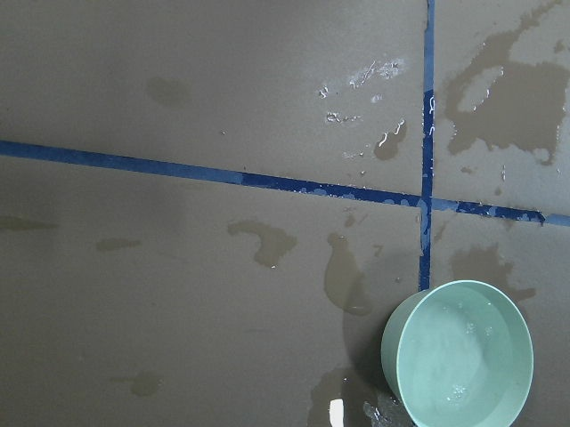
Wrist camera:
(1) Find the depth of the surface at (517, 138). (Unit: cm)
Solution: Approx. 39 centimetres
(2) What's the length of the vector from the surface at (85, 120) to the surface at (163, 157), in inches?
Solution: Approx. 2 inches
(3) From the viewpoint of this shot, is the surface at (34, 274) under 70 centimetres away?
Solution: Yes
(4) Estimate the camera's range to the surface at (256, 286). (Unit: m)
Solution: Approx. 0.31 metres
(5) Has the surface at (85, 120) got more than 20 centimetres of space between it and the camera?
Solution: Yes
